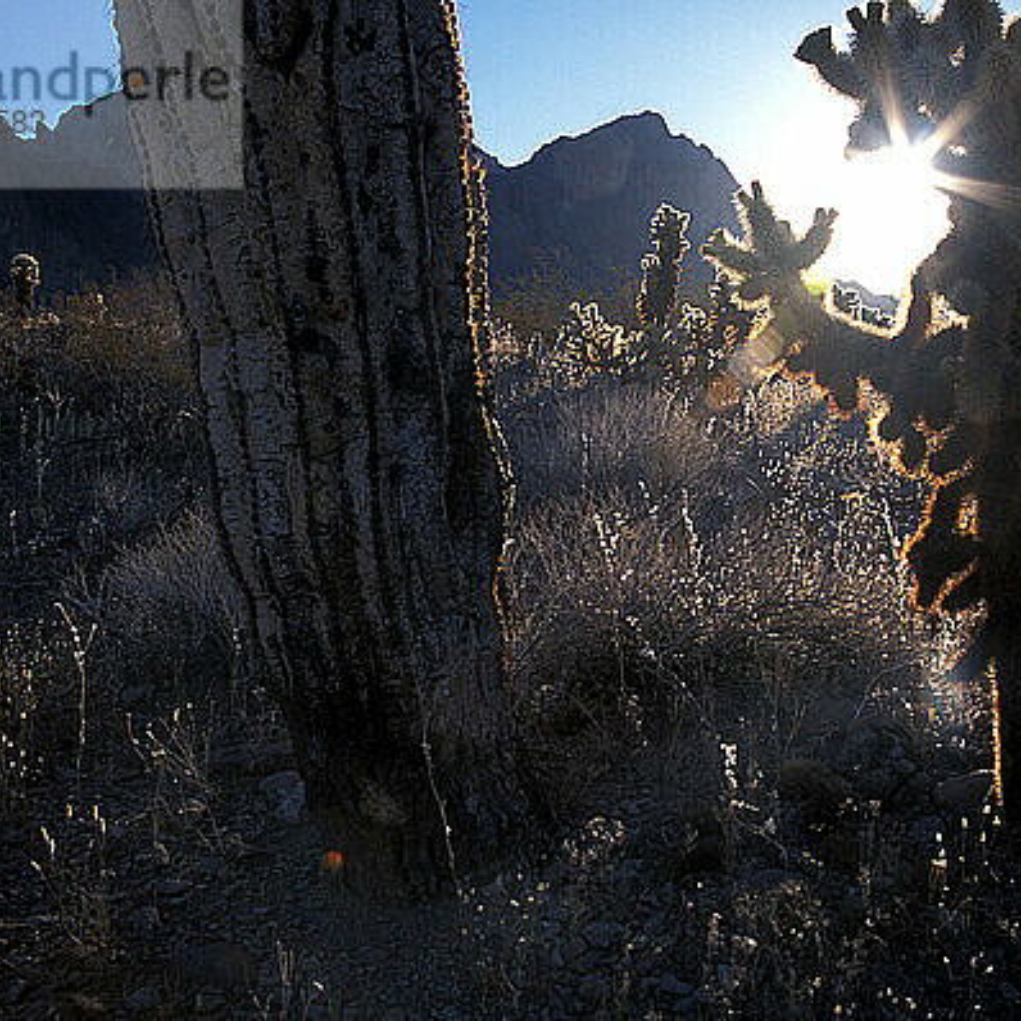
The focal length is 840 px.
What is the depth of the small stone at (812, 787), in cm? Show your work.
Edges: (777, 791), (846, 791)
Real size ~ 22.1 cm
Size in pixels = 846 - 777 = 69 px
Depth = focal length * real size / size in pixels = 840 * 22.1 / 69 = 269.0 cm
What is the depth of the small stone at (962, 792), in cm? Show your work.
Edges: (935, 792), (996, 792)
Real size ~ 19.4 cm
Size in pixels = 996 - 935 = 61 px
Depth = focal length * real size / size in pixels = 840 * 19.4 / 61 = 267.1 cm
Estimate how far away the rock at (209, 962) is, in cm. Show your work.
Edges: (171, 965), (256, 965)
Real size ~ 21.0 cm
Size in pixels = 256 - 171 = 85 px
Depth = focal length * real size / size in pixels = 840 * 21.0 / 85 = 207.5 cm
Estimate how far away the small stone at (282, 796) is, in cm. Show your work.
Edges: (283, 770), (283, 821)
Real size ~ 17.7 cm
Size in pixels = 821 - 770 = 51 px
Depth = focal length * real size / size in pixels = 840 * 17.7 / 51 = 291.5 cm
